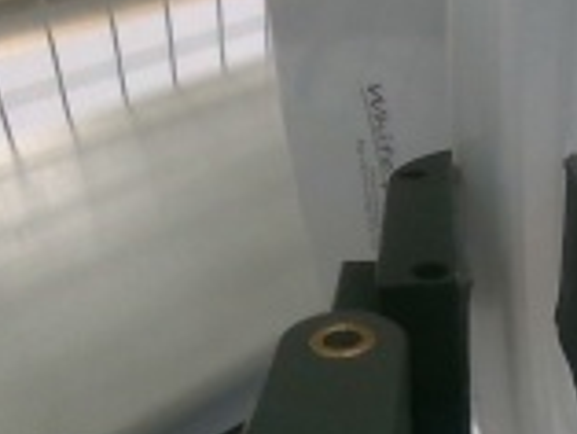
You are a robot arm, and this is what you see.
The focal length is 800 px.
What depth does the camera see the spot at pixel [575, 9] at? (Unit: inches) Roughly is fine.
Maybe 5 inches.

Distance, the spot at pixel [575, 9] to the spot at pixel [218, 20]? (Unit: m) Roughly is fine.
Somewhere around 0.33 metres.

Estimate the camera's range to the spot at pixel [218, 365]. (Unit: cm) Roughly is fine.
The camera is 28 centimetres from the spot at pixel [218, 365].

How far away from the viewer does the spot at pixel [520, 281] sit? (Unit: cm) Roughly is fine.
About 11 centimetres.

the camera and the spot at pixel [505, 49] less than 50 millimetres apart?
no

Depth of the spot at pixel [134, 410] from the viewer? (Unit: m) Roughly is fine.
Its depth is about 0.26 metres.

